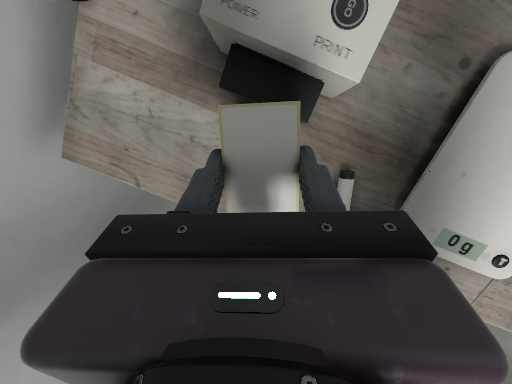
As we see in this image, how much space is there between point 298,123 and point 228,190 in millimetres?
67

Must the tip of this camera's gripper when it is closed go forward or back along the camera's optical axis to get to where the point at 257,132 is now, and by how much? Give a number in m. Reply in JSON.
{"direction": "back", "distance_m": 0.022}

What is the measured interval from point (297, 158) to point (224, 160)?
51mm

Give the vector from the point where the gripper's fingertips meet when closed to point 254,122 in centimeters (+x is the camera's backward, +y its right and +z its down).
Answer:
(2.3, -0.5, -2.0)

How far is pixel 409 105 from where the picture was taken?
0.23 m

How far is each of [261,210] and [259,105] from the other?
7.3 centimetres

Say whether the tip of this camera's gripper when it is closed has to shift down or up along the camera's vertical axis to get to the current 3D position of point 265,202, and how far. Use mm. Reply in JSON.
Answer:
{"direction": "down", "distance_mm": 33}

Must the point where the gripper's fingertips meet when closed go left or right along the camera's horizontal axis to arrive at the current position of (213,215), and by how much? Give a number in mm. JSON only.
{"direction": "left", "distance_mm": 20}

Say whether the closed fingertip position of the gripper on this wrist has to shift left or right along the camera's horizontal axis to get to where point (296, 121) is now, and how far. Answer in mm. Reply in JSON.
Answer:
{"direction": "right", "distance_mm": 22}

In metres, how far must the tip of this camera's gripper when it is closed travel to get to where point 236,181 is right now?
0.03

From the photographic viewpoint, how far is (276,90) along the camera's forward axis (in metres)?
0.20

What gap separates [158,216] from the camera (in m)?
0.08

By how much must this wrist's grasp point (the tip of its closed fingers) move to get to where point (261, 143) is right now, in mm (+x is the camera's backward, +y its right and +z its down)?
(20, -1, -7)

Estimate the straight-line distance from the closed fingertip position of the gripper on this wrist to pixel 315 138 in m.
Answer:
0.12

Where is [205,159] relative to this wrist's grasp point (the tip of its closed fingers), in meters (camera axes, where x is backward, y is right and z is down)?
(-0.101, -0.068, -0.015)

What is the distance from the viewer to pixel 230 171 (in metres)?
0.15

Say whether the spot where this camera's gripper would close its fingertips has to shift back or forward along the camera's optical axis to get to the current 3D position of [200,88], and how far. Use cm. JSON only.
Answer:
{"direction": "forward", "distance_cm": 7.9}

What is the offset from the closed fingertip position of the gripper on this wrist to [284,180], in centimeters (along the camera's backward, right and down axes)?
(1.4, 1.6, 1.8)

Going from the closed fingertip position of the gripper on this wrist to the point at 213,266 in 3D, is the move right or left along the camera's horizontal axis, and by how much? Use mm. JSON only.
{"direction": "left", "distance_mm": 17}

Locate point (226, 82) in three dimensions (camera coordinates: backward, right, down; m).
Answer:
(-0.196, -0.028, -0.103)
